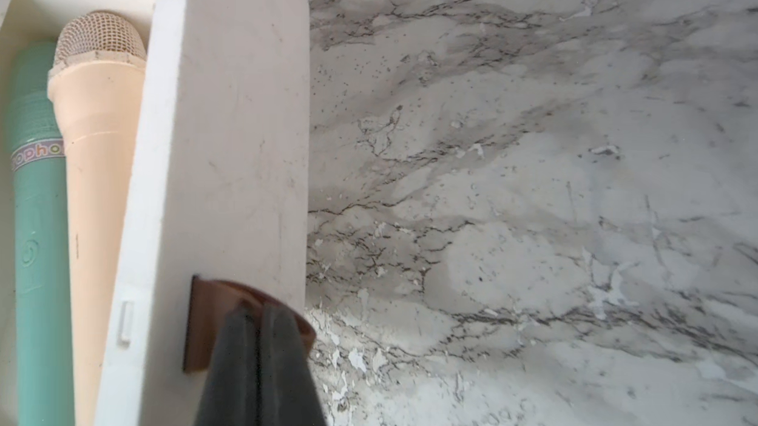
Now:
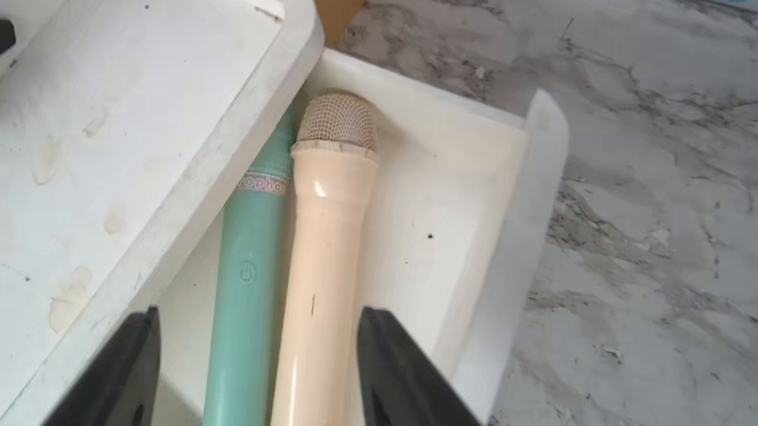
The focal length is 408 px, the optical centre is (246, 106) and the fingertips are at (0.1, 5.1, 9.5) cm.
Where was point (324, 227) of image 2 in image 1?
[75, 155]
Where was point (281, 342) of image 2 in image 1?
[71, 306]
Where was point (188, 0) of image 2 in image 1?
out of view
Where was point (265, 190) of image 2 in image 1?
[38, 157]
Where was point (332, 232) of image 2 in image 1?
[82, 156]
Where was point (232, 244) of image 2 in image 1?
[16, 231]
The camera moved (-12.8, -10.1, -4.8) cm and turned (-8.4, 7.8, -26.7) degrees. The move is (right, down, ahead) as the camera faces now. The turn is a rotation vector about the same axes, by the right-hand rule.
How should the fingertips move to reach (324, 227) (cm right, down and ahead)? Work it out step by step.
In image 1: (75, 155)
Lens distortion: small
Without the rotation = (75, 155) rotated by (8.4, -7.8, 26.7) degrees = (16, -4)
Parallax in x = 16 − 324 = -308 px
Pixels from centre = 16 − 246 = -230 px
Depth = (focal length × move right − pixels from centre × move ahead) / parallax = (408 × (-12.8) − (-230) × (-4.8)) / (-308) = (-5222.4 − 1104) / (-308) = -6326.4 / (-308) = 20.5 cm
Right of the camera ≈ 3.9 cm
Down from the camera ≈ 5.7 cm
From the fingertips = (right, down, depth) − fingertips = (3.9, 5.7, 20.5) − (0.1, 5.1, 9.5) = (3.8, 0.6, 11.0) cm
Would closing now pinch that exact spot? no
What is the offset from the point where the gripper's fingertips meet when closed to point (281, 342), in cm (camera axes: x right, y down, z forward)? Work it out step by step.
In image 1: (71, 306)
Lens distortion: small
Without the rotation = (71, 306) rotated by (8.4, -7.8, 26.7) degrees = (-50, 137)
Parallax in x = -50 − 281 = -331 px
Pixels from centre = -50 − 246 = -296 px
Depth = (focal length × move right − pixels from centre × move ahead) / parallax = (408 × (-12.8) − (-296) × (-4.8)) / (-331) = (-5222.4 − 1420.8) / (-331) = -6643.2 / (-331) = 20.1 cm
Right of the camera ≈ 1.7 cm
Down from the camera ≈ 10.9 cm
From the fingertips = (right, down, depth) − fingertips = (1.7, 10.9, 20.1) − (0.1, 5.1, 9.5) = (1.6, 5.8, 10.6) cm
Would closing now pinch that exact spot? no
